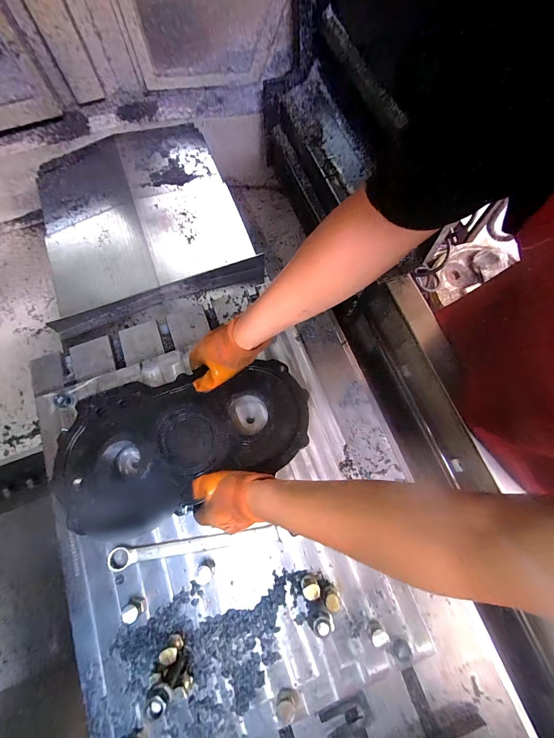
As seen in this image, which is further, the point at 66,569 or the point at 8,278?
the point at 8,278

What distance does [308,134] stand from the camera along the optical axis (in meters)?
0.933

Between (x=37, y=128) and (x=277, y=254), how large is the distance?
815mm

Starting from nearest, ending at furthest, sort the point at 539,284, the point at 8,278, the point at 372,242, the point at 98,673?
the point at 372,242, the point at 98,673, the point at 539,284, the point at 8,278

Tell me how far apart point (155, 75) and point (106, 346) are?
81.6 cm

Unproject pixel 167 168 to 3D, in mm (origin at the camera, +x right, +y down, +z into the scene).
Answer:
(-324, -592, 985)

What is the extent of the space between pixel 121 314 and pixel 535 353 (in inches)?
35.56

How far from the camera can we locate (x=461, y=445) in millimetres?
790

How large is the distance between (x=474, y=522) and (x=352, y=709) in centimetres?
42.6

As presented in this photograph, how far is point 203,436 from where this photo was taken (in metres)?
0.561

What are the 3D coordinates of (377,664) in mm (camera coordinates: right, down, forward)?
(152, 446, 504)

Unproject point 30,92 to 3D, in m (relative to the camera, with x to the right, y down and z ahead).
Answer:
(-0.664, -0.744, 0.899)

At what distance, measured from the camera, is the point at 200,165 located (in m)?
1.000

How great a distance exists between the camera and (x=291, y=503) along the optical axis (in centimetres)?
38.4

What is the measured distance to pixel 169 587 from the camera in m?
0.519

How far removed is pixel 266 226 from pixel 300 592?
3.820 ft

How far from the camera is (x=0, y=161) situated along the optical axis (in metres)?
1.048

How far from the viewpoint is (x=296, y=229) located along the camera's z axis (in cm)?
128.1

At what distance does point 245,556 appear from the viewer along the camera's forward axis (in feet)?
1.742

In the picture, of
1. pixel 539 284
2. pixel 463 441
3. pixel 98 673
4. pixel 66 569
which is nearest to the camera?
pixel 98 673

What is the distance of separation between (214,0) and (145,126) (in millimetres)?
375

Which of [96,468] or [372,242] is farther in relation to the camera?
[96,468]
